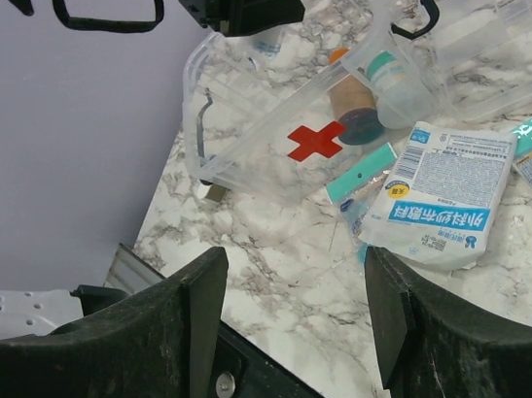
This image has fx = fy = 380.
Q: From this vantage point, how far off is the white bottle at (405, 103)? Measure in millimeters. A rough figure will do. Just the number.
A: 321
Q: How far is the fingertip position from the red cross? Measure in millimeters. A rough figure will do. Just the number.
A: 203
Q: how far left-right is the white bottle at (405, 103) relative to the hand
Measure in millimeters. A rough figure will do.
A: 87 to the right
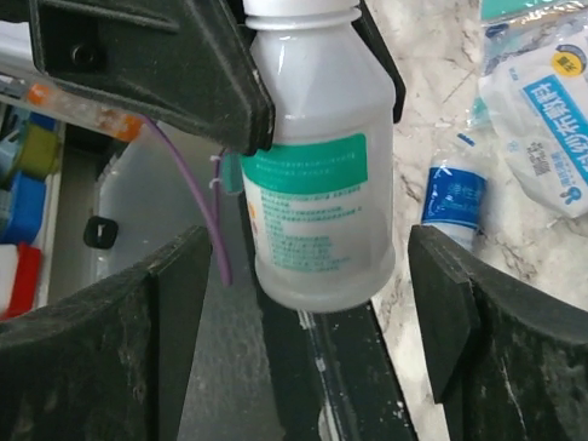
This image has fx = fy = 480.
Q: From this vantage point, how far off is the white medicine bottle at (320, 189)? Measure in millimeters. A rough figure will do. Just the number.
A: 116
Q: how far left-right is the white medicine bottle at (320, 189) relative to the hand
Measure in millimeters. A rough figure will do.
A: 4 to the right
